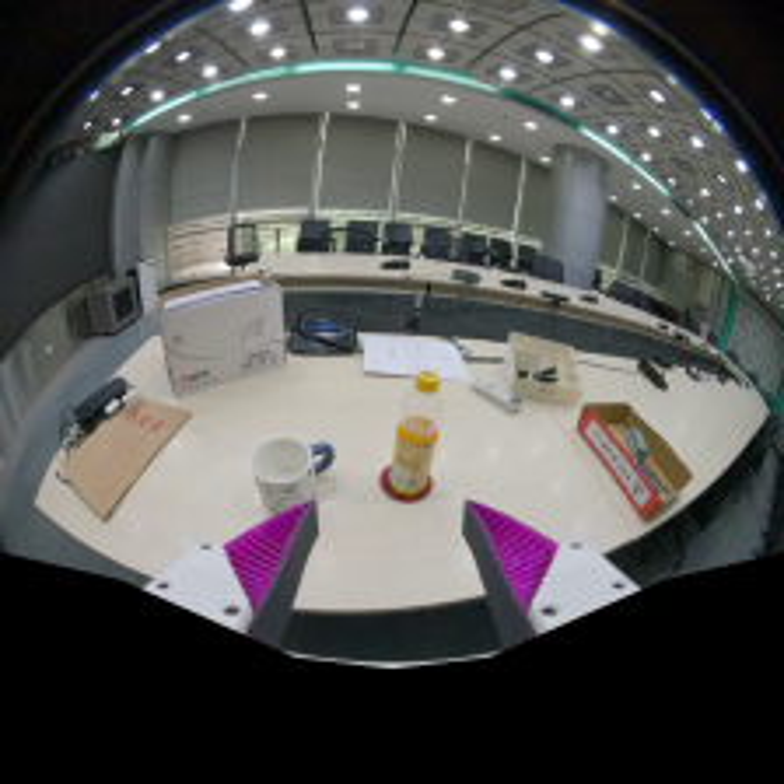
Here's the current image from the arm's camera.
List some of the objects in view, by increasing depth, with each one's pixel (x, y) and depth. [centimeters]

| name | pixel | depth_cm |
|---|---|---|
| yellow drink bottle | [414, 446] | 41.8 |
| white mug | [285, 470] | 48.0 |
| red cardboard box | [603, 425] | 59.0 |
| white cardboard box | [215, 334] | 61.5 |
| white remote control | [502, 397] | 73.3 |
| beige plastic tray | [523, 351] | 81.1 |
| white paper sheet | [383, 355] | 87.4 |
| black office chair | [617, 288] | 317.8 |
| black office chair | [547, 267] | 319.8 |
| black office chair | [313, 236] | 422.9 |
| black office chair | [239, 250] | 424.6 |
| black office chair | [362, 236] | 443.3 |
| black office chair | [435, 243] | 463.8 |
| black office chair | [397, 239] | 482.2 |
| black office chair | [470, 250] | 512.8 |
| black office chair | [502, 253] | 548.8 |
| black office chair | [526, 253] | 567.1 |

